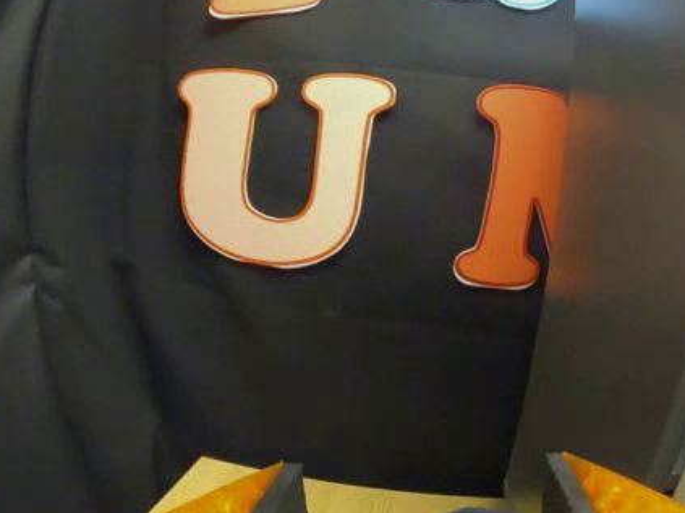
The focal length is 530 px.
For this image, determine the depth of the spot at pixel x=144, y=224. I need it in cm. approximately 77.9 centimetres
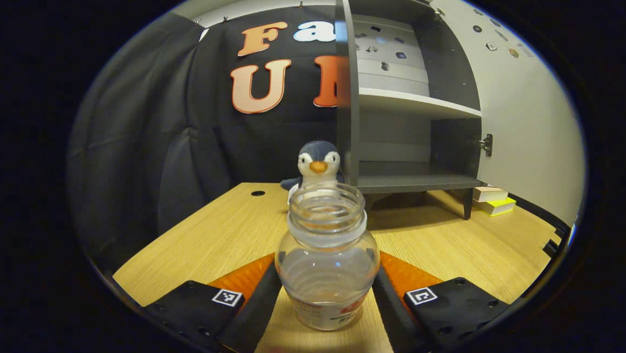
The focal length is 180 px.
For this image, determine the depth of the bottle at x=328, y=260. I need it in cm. approximately 8.7 centimetres
